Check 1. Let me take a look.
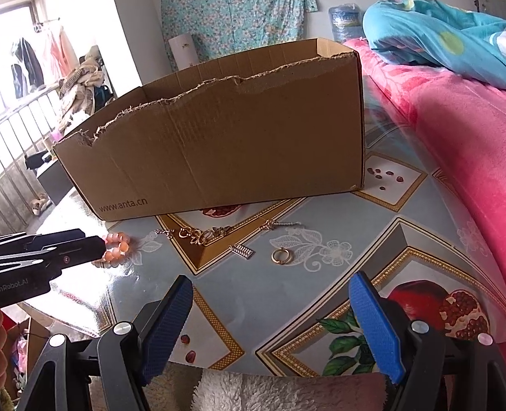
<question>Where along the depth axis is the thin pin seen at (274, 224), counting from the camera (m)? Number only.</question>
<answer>0.194</answer>
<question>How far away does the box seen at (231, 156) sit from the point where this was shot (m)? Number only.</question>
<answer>0.192</answer>
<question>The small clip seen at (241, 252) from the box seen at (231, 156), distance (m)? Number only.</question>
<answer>0.073</answer>
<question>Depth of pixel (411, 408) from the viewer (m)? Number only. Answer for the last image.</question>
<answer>0.035</answer>
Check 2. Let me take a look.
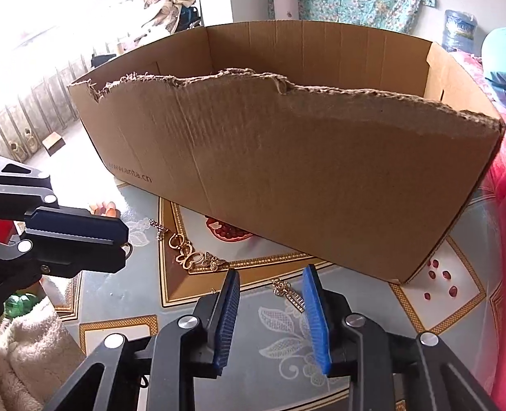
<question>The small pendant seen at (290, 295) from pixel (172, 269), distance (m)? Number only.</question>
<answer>0.080</answer>
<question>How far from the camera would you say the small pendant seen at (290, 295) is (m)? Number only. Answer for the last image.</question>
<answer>0.140</answer>
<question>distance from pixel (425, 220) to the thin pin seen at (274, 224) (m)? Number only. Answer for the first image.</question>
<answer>0.118</answer>
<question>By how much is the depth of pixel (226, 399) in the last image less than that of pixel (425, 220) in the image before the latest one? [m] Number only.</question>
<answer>0.053</answer>
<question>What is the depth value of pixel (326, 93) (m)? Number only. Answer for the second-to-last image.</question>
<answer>0.150</answer>
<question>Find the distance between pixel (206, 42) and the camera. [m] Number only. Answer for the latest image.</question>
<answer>0.304</answer>
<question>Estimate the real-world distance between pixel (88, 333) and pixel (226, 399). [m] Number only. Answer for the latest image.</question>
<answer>0.105</answer>
